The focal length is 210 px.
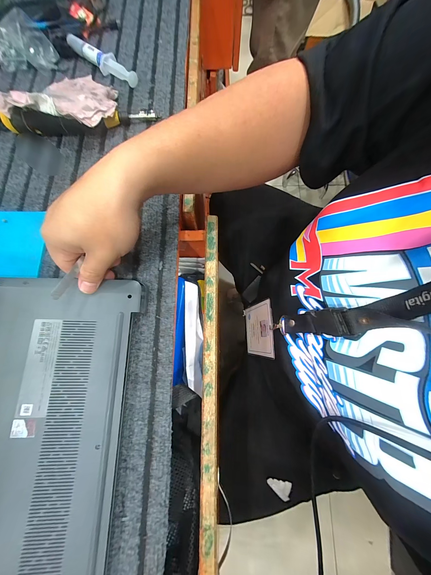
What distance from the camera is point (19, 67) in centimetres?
37.0

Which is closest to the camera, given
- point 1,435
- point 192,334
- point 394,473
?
point 394,473

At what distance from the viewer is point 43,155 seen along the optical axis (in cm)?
34.0

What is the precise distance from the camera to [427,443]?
6.12 inches

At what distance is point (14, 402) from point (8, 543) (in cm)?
12.0

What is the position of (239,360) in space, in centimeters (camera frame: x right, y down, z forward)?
(10.4, 31.2, 91.3)

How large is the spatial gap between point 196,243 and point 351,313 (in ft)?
0.745

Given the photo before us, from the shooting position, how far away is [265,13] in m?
0.561

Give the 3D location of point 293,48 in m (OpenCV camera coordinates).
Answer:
(0.244, -0.748, 0.669)

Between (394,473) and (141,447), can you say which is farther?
(141,447)

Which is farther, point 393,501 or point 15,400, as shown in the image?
point 15,400

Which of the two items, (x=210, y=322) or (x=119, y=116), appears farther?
(x=119, y=116)

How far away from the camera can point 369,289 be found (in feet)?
0.718

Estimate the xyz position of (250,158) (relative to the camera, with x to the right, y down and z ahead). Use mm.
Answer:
(40, -145, 241)

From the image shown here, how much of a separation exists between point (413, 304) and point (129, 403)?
0.307 meters

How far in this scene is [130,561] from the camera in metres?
0.217

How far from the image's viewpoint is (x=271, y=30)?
0.588 m

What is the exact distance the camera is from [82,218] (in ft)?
0.614

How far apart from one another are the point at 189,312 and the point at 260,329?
14.0 cm

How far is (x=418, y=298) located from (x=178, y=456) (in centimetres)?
34.1

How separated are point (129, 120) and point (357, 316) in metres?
0.429

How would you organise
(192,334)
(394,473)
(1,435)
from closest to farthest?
(394,473) < (1,435) < (192,334)

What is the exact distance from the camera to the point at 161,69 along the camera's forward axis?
14.79 inches
